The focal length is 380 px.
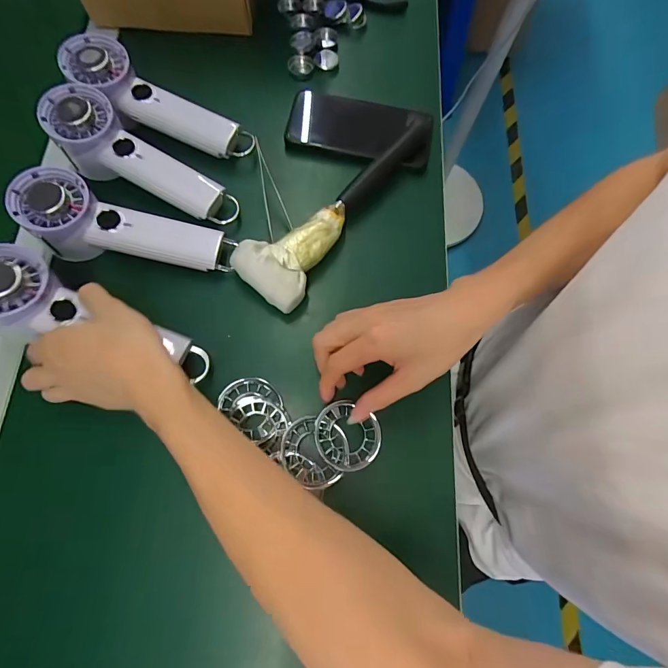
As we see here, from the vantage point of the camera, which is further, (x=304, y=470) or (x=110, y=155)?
(x=110, y=155)

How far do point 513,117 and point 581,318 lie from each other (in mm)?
1527

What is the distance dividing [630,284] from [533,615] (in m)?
0.410

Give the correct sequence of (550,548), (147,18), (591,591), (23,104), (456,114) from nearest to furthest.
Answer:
1. (591,591)
2. (550,548)
3. (147,18)
4. (23,104)
5. (456,114)

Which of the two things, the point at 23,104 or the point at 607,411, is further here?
the point at 23,104

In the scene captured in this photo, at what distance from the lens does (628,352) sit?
0.217 meters

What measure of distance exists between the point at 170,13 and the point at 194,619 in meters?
0.751

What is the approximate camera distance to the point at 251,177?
42.0 centimetres

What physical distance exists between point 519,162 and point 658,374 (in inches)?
57.05

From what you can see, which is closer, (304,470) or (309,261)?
(304,470)

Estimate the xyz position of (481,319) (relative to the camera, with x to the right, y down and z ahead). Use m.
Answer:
(0.115, -0.011, 0.296)

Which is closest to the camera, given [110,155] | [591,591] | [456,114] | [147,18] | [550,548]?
[591,591]

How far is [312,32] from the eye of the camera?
1.512 ft

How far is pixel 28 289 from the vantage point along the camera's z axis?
11.71 inches

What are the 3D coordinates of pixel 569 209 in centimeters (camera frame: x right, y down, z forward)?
(22.1, -11.6, 35.5)

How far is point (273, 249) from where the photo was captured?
1.114ft

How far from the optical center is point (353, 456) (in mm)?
324

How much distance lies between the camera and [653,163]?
1.089ft

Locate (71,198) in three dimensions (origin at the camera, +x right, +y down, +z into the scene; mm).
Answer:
(-230, -119, 333)

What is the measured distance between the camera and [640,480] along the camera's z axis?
195 mm

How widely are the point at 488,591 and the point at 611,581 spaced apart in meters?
0.288

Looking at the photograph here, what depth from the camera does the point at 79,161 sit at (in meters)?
0.368

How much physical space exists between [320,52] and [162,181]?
258 millimetres
